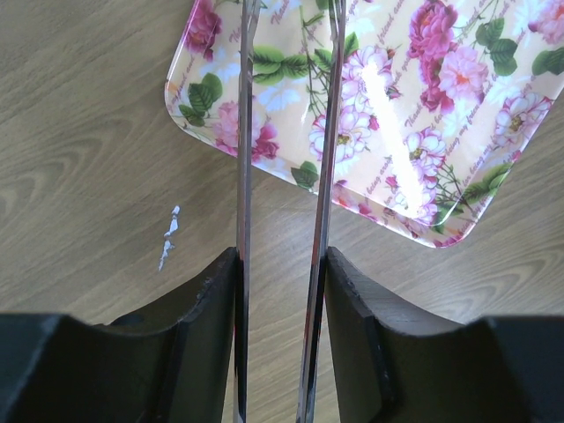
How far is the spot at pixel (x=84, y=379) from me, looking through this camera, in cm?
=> Around 4.2 centimetres.
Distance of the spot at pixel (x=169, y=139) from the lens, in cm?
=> Around 21.5 centimetres.
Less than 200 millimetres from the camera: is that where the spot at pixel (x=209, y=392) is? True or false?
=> True.
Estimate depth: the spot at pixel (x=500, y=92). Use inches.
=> Around 8.6 inches.
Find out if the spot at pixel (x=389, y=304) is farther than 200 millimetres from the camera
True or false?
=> False.
